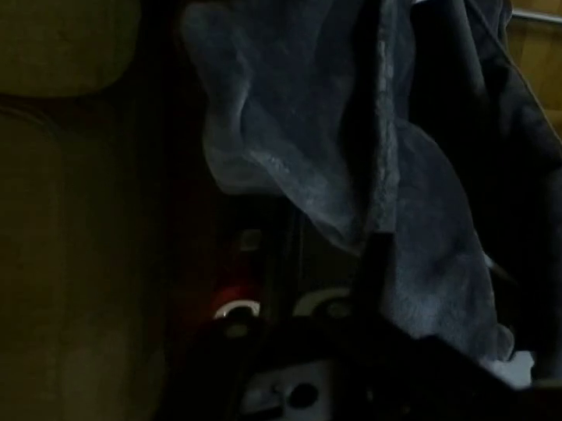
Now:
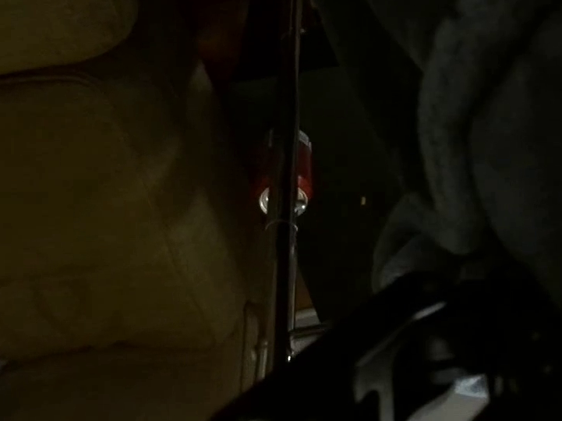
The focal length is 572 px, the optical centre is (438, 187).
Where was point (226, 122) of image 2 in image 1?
[168, 208]
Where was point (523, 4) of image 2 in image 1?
moved
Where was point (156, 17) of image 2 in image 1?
[141, 76]
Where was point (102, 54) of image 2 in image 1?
[73, 97]
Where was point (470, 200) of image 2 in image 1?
moved
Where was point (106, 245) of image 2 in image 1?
out of view
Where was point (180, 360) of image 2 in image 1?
out of view
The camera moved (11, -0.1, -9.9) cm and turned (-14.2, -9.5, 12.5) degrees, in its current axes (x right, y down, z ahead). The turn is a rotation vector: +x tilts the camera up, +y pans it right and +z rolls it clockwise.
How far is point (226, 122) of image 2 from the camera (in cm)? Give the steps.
Match in image 1: (168, 208)
Lens distortion: small
Corrected for the turn = (168, 208) rotated by (14.2, 9.5, -12.5) degrees = (269, 114)
Shift in x = 269 - 226 = 43 px
Pixels from centre = 269 - 438 = -169 px
Depth = (focal length * move right - pixels from centre * move ahead) / shift = (572 * 11 - (-169) * (-9.9)) / 43 = (6292 - 1673.1) / 43 = 4618.9 / 43 = 107.4 cm
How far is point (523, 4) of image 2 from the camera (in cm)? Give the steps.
Match in image 1: it moved, so can't triangulate
Estimated depth: about 9.4 cm
